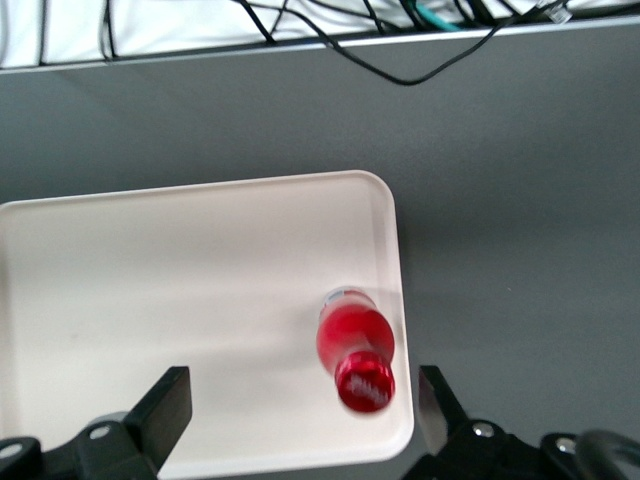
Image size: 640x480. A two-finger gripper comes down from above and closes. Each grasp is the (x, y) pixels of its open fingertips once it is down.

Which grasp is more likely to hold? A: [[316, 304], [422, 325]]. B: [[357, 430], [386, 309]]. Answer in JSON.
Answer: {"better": "B", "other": "misses"}

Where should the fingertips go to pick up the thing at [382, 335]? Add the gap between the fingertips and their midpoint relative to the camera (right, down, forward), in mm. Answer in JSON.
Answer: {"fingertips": [[312, 369], [402, 337]], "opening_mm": 58, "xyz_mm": [20, 69, 236]}

